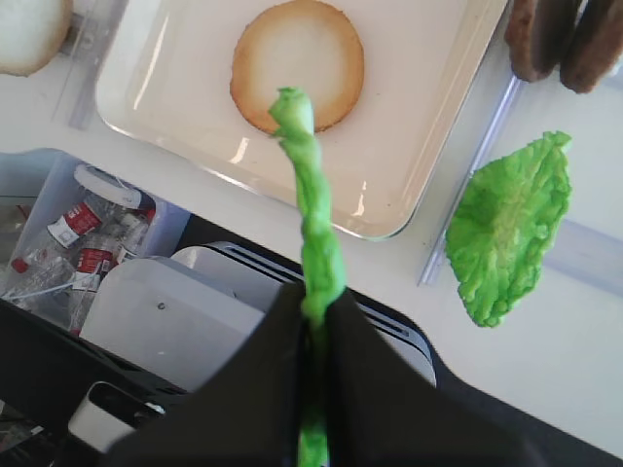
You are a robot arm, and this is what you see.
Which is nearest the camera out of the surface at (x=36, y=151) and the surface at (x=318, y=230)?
the surface at (x=318, y=230)
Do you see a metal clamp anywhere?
no
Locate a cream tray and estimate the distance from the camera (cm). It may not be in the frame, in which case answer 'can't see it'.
(x=429, y=125), 33.5 centimeters
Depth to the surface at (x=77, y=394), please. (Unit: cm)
45.7 centimeters
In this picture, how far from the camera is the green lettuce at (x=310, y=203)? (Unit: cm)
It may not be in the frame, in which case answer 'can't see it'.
10.3 centimeters
